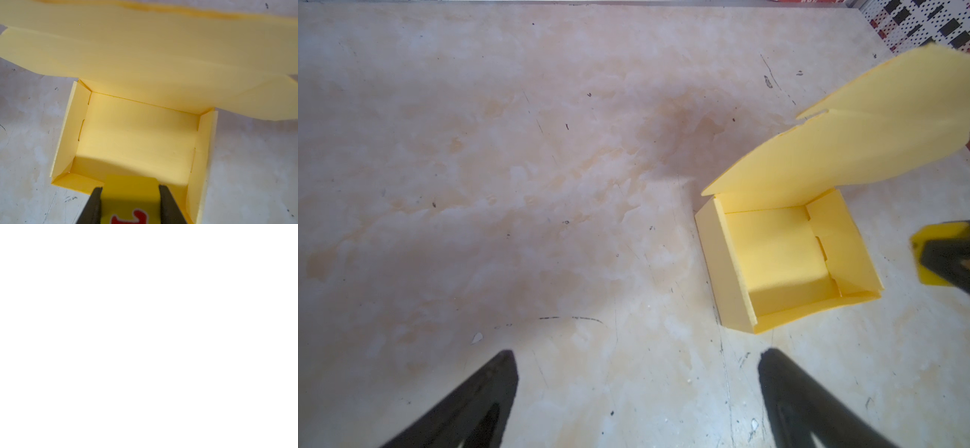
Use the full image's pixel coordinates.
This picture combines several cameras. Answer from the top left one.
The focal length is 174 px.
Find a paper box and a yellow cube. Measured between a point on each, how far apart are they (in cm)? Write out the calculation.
Paper box: at (138, 136), depth ≈ 21.4 cm
Yellow cube: at (130, 219), depth ≈ 7.3 cm
Gap in the image plane ≈ 1.4 cm
Depth gap = 21.4 − 7.3 = 14.1 cm
Distance = √(gap in the image plane² + depth gap²) = √(1.4² + 14.1²) = 14.2 cm
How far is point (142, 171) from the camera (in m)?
0.205
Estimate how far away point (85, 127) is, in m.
0.227
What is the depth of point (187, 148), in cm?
20.3
